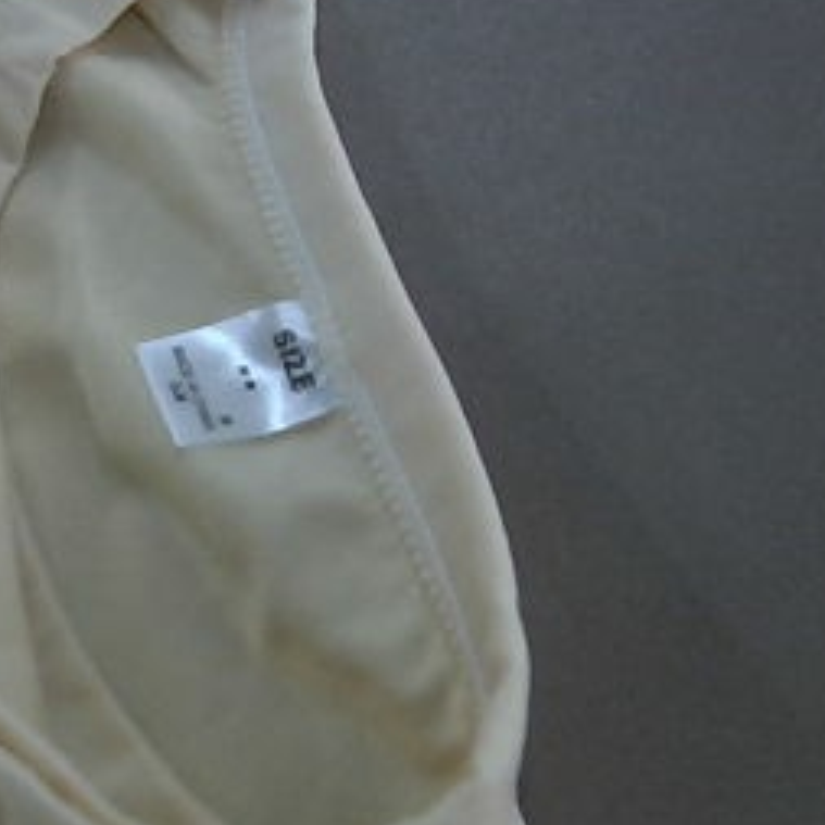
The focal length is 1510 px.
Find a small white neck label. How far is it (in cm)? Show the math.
Position in the image: (242, 376)
Opposite edges: (156, 404), (318, 354)
Size in pixels = √((318 − 156)² + (404 − 354)²) = 170 px
Physical size ≈ 2.5 cm
Depth = focal length × physical size / size in pixels = 1510 × 2.5 / 170 = 22.2 cm
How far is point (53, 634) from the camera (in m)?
0.21
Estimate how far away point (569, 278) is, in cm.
22.6
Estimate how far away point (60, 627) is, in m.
0.21
